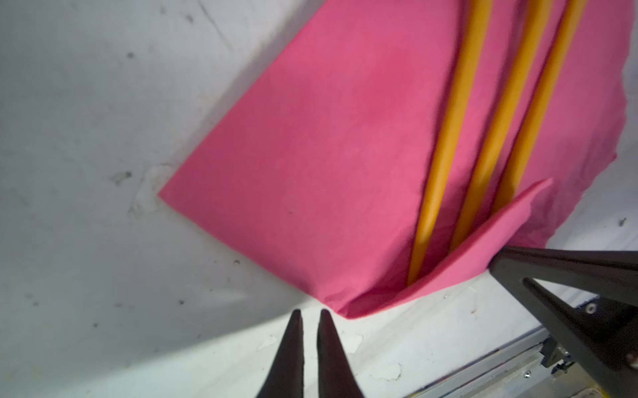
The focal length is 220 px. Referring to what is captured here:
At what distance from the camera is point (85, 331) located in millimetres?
75

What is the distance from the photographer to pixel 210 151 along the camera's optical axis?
0.066 metres

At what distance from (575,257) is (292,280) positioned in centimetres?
15.6

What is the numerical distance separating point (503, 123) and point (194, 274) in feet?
0.446

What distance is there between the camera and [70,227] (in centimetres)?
6.4

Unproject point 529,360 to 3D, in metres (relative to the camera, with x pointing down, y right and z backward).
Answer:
(0.179, 0.251, -0.260)

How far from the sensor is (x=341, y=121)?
0.073 m

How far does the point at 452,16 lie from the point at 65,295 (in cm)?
14.8

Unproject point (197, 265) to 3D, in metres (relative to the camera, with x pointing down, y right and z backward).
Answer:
(0.024, -0.042, -0.081)

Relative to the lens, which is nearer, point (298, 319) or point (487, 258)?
point (298, 319)

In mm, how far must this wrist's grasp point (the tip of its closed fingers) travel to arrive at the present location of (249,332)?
29

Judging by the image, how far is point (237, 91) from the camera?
65 mm

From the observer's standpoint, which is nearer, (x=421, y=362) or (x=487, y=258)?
(x=487, y=258)

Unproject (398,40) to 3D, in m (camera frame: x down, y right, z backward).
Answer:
(-0.045, 0.026, -0.069)

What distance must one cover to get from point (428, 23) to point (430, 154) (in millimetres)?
42

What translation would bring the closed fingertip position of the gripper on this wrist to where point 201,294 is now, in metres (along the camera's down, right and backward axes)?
(-0.016, -0.042, 0.009)

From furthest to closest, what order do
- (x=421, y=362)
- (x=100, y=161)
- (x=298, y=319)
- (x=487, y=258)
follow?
(x=421, y=362) > (x=487, y=258) > (x=298, y=319) > (x=100, y=161)

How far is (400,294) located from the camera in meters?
0.116

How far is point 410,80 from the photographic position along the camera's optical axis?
0.248 feet

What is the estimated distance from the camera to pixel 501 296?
178 mm

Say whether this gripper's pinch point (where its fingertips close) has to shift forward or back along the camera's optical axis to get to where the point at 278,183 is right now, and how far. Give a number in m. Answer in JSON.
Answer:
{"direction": "back", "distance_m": 0.019}

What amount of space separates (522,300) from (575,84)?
0.114 meters

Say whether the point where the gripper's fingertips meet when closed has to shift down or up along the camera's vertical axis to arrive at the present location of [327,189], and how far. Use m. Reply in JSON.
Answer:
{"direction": "up", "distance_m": 0.053}

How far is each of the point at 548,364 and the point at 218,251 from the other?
1.340 feet

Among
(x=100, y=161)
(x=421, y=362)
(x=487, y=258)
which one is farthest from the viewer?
(x=421, y=362)

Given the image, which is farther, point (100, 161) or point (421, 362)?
point (421, 362)

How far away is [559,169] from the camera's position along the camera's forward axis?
0.436 ft
